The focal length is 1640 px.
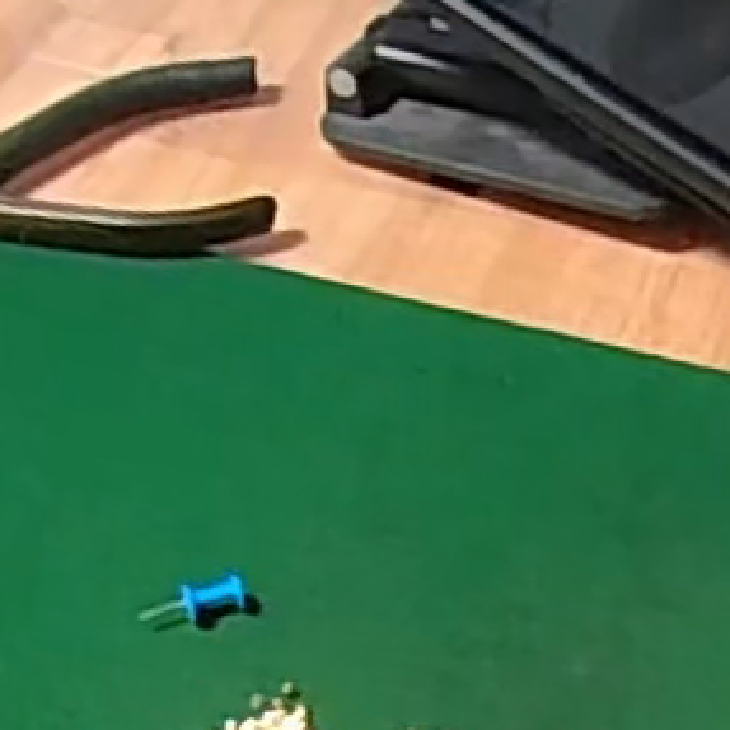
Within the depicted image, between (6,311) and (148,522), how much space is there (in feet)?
0.288

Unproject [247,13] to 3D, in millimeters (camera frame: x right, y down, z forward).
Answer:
(-38, -111, 535)

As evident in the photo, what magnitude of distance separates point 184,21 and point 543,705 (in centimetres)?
28.7

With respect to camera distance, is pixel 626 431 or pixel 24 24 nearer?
pixel 626 431

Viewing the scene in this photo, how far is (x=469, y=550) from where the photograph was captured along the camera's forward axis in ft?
1.178

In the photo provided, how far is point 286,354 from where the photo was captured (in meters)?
0.412

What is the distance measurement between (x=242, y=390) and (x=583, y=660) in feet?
0.381

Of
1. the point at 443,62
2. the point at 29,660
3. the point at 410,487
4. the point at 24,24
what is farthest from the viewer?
the point at 24,24

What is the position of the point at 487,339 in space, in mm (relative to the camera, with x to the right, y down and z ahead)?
(30, -6, 412)

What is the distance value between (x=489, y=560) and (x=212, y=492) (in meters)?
0.067

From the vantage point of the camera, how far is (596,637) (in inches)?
13.35

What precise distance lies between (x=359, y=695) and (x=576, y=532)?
68mm

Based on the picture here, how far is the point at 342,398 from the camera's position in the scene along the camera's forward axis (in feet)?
1.310

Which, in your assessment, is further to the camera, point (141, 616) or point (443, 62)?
point (443, 62)

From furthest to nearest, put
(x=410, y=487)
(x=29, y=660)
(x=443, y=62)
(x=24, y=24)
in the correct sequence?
(x=24, y=24), (x=443, y=62), (x=410, y=487), (x=29, y=660)

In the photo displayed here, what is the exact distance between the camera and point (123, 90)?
48.1 centimetres

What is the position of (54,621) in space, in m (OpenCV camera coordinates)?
(-0.067, 0.055, 0.346)

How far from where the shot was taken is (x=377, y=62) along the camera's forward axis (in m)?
0.469

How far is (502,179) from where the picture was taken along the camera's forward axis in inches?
17.46

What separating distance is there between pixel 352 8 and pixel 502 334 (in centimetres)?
13.4

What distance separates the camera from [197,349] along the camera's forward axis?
1.363 feet

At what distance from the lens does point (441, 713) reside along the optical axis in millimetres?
323
